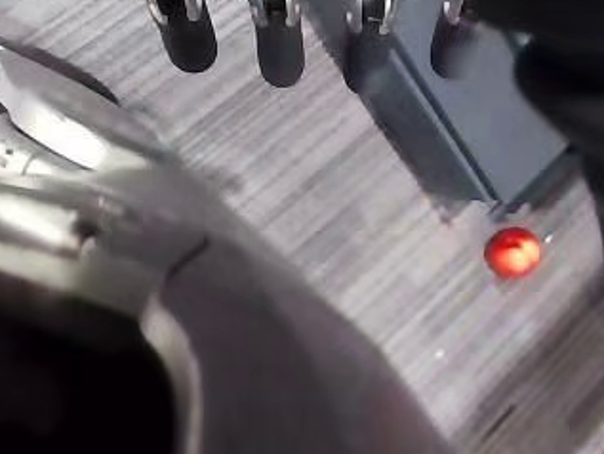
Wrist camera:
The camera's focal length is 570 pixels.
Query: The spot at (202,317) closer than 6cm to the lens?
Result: no
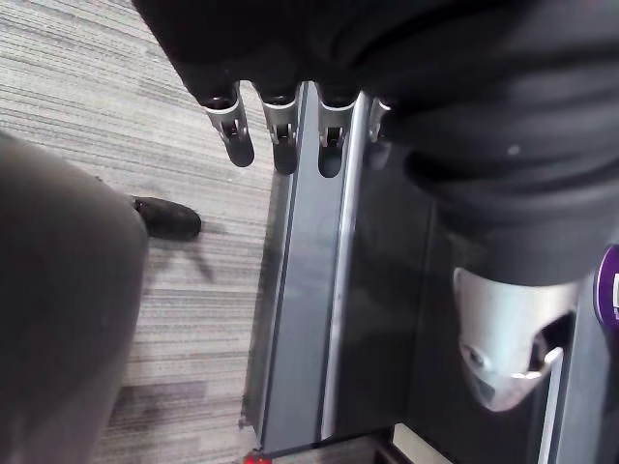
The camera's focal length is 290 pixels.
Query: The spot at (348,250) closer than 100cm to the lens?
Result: yes
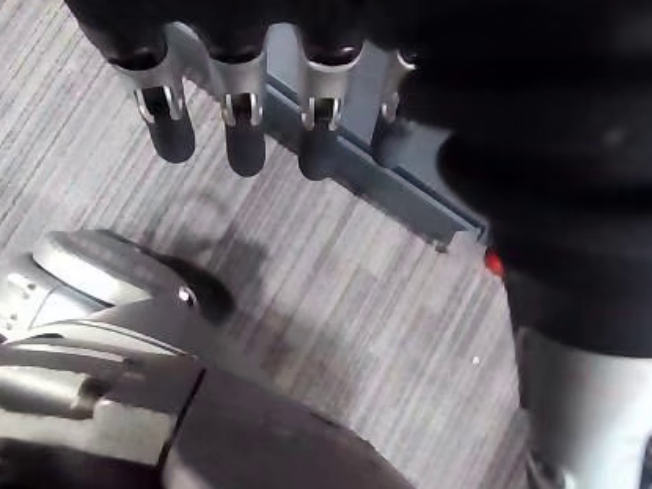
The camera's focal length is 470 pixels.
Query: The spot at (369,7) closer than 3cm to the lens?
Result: no
